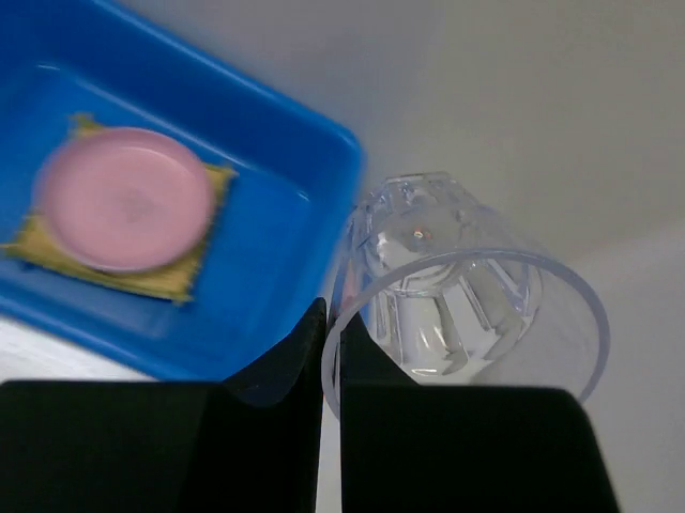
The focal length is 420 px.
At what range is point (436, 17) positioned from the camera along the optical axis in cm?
39.2

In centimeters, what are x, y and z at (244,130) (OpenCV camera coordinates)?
(-15.6, -17.9, 61.0)

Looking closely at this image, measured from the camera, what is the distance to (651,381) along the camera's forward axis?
0.43 meters

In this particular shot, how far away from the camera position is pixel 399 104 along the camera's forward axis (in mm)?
501

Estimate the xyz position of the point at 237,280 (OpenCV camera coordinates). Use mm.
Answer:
(-162, 38, 592)

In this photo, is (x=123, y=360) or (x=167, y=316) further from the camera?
(x=167, y=316)

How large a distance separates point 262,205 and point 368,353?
57.8 cm

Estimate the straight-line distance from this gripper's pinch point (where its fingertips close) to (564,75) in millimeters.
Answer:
371

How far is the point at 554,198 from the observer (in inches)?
21.07

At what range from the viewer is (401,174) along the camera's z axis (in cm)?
60.9

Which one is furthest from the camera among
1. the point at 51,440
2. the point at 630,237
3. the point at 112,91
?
the point at 112,91

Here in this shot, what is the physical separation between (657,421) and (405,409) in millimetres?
504

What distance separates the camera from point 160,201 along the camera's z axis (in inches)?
22.69

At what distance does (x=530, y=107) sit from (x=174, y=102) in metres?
0.48

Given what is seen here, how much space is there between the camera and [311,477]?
7.5 centimetres

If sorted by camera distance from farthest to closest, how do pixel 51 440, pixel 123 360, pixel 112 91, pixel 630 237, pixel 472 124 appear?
1. pixel 112 91
2. pixel 630 237
3. pixel 472 124
4. pixel 123 360
5. pixel 51 440

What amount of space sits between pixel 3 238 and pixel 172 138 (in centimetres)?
25.3

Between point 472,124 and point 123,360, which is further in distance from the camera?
point 472,124

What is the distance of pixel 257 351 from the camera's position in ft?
1.69

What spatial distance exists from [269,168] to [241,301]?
0.21 meters

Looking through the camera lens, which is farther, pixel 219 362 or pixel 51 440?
pixel 219 362

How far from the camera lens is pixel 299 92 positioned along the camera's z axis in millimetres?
545

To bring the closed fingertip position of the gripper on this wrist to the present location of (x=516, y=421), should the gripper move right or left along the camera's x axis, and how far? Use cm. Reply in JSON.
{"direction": "right", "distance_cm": 1.8}

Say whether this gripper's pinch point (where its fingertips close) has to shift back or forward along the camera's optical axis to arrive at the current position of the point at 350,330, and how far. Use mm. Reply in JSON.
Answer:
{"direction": "back", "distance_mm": 39}

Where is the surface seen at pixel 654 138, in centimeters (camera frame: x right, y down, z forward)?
(30.0, -11.5, 41.2)

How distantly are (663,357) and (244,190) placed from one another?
1.875ft

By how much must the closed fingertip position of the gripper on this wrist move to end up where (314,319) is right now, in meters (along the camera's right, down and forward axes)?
(-0.005, 0.000, -0.029)
